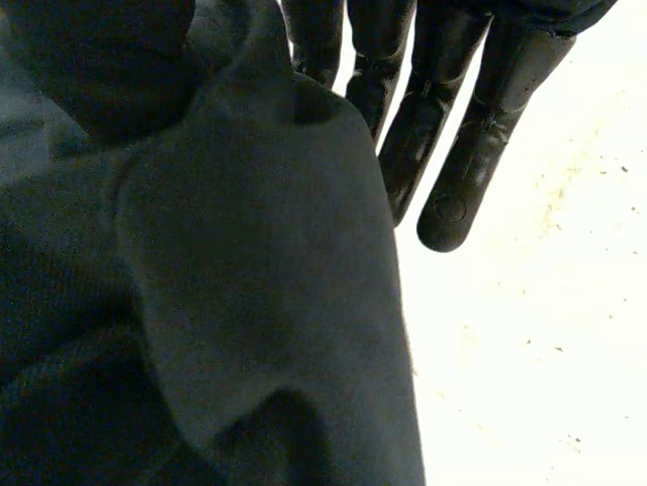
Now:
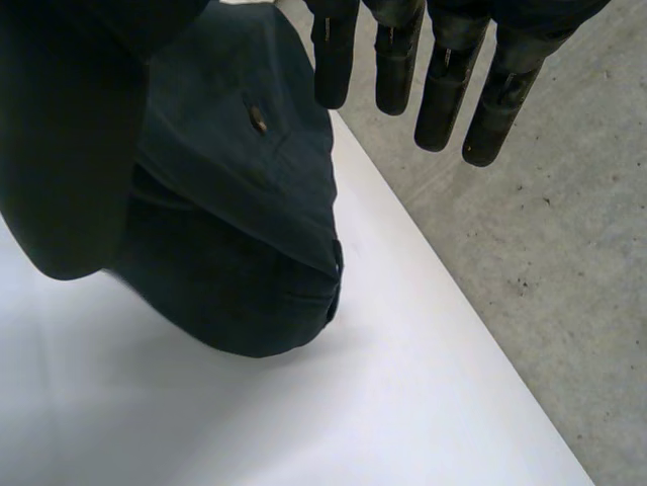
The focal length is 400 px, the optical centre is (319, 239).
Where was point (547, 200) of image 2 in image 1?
[559, 349]
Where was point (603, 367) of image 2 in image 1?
out of view
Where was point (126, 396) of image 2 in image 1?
out of view
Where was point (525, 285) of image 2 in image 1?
[577, 440]
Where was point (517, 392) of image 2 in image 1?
out of view
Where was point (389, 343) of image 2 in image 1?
out of view
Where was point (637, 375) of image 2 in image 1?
out of view
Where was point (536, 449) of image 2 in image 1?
out of view
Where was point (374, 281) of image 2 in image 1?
out of view
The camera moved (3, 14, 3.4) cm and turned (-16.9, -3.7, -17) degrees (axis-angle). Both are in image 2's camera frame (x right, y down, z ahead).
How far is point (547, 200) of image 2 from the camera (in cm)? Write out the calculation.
In image 1: (559, 349)
Lens distortion: small
Without the rotation = (559, 349) rotated by (16.9, 3.7, 17) degrees = (554, 299)
Disparity in y = 299 - 200 = 99 px
Pixels from centre = 299 - 239 = 60 px
Depth = (focal length * move down - pixels from centre * move ahead) / disparity = (400 * 14 - 60 * 3.4) / 99 = (5600 - 204) / 99 = 5396 / 99 = 54.5 cm
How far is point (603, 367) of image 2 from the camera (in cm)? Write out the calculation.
In image 1: out of view, so can't triangulate
Estimated depth: about 48.6 cm
